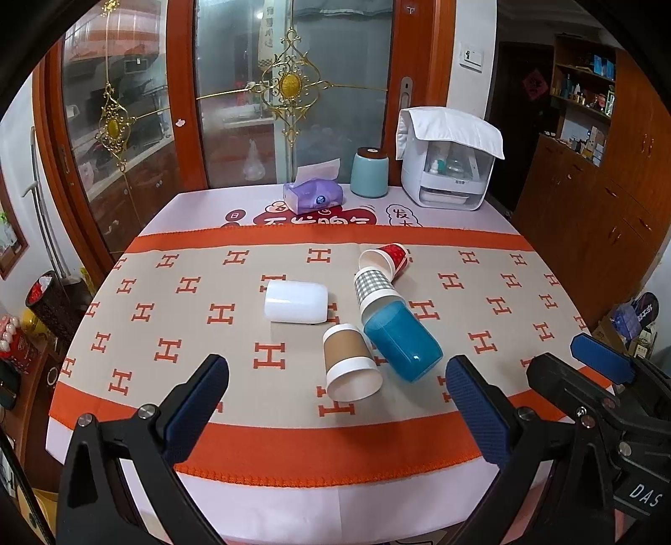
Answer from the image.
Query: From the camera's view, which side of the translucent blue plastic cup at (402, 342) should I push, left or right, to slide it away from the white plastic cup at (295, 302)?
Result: Left
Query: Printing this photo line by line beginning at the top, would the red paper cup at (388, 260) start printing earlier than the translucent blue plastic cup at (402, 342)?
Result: Yes
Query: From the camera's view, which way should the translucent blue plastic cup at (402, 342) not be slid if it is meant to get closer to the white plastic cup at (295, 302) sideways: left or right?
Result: Right
